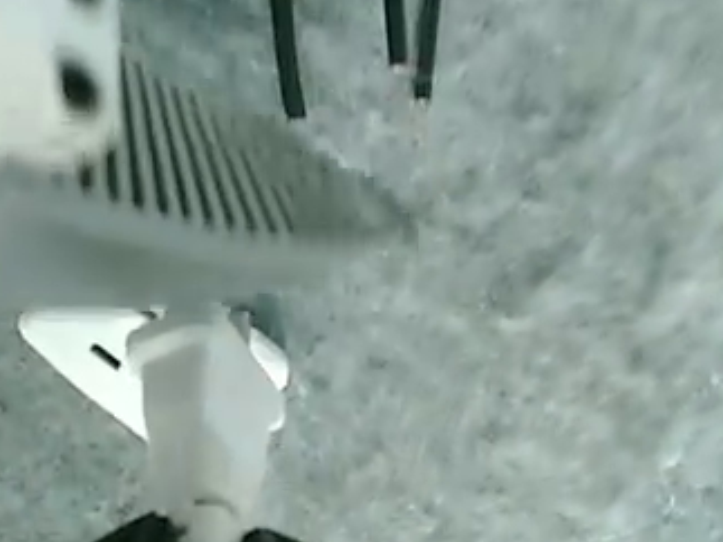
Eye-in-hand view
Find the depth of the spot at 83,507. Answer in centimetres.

Close to 20.8 cm.

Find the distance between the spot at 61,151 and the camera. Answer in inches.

Depth: 3.6 in.

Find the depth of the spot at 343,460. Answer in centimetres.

21.4 cm from the camera.

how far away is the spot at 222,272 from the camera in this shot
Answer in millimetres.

Somewhere near 117 mm.

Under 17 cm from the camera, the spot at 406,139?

no

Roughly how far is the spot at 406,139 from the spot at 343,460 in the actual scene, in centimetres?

Roughly 6.8 cm in a straight line.

